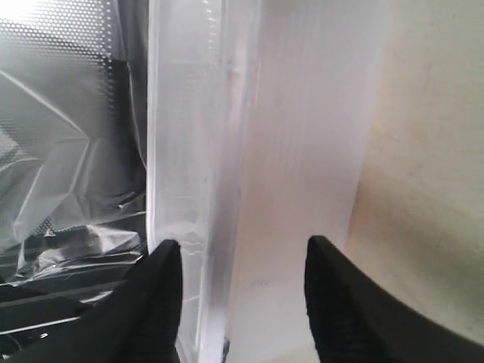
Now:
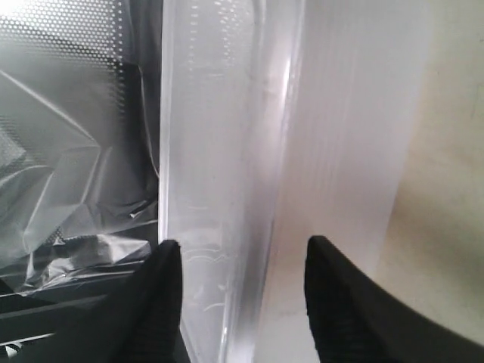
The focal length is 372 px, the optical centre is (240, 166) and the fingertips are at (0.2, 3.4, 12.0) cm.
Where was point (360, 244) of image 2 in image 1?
[326, 228]
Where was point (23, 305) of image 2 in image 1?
[15, 295]
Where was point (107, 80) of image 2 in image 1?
[97, 76]
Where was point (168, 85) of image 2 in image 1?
[153, 79]
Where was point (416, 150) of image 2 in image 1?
[377, 128]
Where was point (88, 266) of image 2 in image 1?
[78, 257]
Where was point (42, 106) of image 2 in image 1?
[35, 101]
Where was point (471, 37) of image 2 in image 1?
[426, 19]
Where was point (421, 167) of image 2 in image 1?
[381, 145]
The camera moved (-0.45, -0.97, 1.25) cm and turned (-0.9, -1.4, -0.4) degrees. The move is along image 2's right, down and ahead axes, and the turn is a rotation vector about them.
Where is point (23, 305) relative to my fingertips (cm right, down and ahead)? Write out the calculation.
Same point in image 1: (15, 295)
Lens distortion: small
Corrected for the turn = (15, 295) rotated by (0.9, 1.4, 0.4) degrees = (28, 285)
Disparity in y = 285 - 305 = -20 px
Pixels from centre = 285 - 166 = 119 px
Depth = (focal length · move down - pixels from centre · move ahead) / disparity = (372 · (-0.97) - 119 · 1.25) / (-20) = (-360.84 - 148.75) / (-20) = -509.59 / (-20) = 25.5 cm
Right of the camera ≈ -14.7 cm
Down from the camera ≈ 9.4 cm
Offset = (right, down, depth) - fingertips = (-14.7, 9.4, 25.5) - (0.2, 3.4, 12.0) = (-14.9, 6.0, 13.5) cm
Between the fingers? no
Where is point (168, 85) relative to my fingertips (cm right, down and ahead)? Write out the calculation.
Same point in image 1: (153, 79)
Lens distortion: small, but the shift is too small to rely on once the turn is undone
Depth by eye ≈ 22.1 cm
Right of the camera = (x - centre x) · depth / focal length = (168 - 240) · 22.1 / 372 = -4.3 cm
Down from the camera = (y - centre y) · depth / focal length = (85 - 166) · 22.1 / 372 = -4.8 cm
Offset = (right, down, depth) - fingertips = (-4.3, -4.8, 22.1) - (0.2, 3.4, 12.0) = (-4.5, -8.2, 10.1) cm
Between the fingers? no
